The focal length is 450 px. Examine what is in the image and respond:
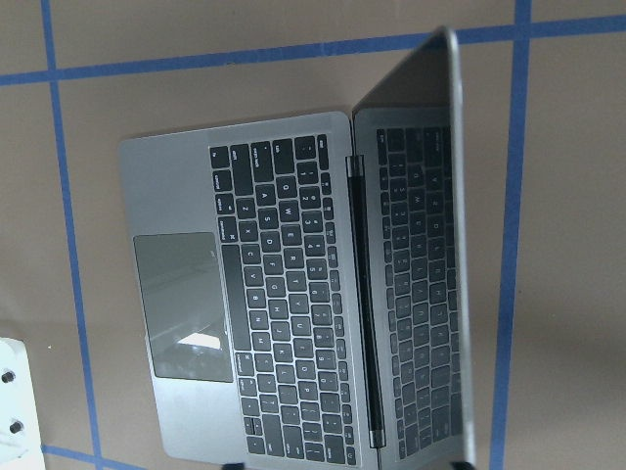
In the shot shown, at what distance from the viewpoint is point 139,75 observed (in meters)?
0.39

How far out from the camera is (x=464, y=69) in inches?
12.26

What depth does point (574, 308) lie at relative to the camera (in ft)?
1.03

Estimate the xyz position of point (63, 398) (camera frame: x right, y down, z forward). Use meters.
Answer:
(-0.271, 0.174, 0.490)

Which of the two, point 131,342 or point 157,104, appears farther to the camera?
point 131,342

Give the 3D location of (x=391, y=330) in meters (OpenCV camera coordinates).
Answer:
(0.062, 0.073, 0.357)

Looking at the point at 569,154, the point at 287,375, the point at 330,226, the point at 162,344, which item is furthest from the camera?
the point at 162,344

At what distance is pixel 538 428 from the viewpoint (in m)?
0.34

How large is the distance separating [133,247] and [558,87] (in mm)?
364

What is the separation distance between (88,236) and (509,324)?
1.253 ft

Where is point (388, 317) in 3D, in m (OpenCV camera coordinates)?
(0.059, 0.063, 0.356)

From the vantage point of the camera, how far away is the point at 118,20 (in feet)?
1.28

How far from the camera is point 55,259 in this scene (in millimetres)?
459

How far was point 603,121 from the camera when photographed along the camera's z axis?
290 millimetres

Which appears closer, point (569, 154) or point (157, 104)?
point (569, 154)

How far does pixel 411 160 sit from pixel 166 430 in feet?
1.13

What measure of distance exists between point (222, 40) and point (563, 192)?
27.8cm

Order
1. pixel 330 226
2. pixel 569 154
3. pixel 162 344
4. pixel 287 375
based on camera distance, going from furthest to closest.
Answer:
pixel 162 344 > pixel 287 375 > pixel 330 226 > pixel 569 154

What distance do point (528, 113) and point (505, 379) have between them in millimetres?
192

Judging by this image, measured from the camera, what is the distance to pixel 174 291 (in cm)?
41.1

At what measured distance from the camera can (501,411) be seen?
1.125ft

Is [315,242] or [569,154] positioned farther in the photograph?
[315,242]

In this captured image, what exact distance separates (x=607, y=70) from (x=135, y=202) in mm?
376
